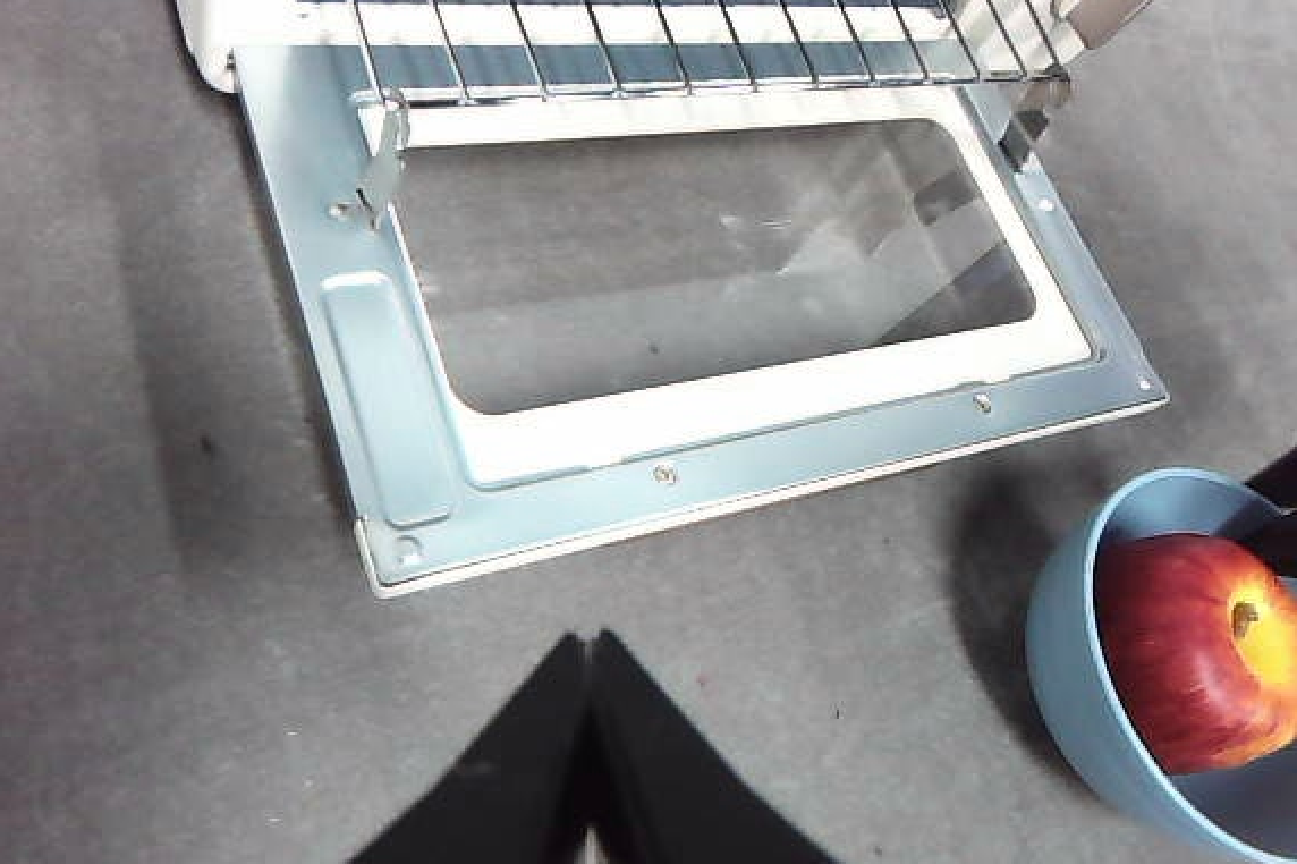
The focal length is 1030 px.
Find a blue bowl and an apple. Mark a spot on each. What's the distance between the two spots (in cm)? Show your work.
Blue bowl: pixel (1241, 812), depth ≈ 31.8 cm
Apple: pixel (1196, 615), depth ≈ 30.5 cm
Gap in the image plane ≈ 6.7 cm
Depth gap = 31.8 − 30.5 = 1.3 cm
Total distance = √(gap in the image plane² + depth gap²) = √(6.7² + 1.3²) = 6.8 cm
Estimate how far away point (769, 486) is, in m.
0.295
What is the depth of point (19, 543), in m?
0.261
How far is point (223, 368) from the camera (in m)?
0.299
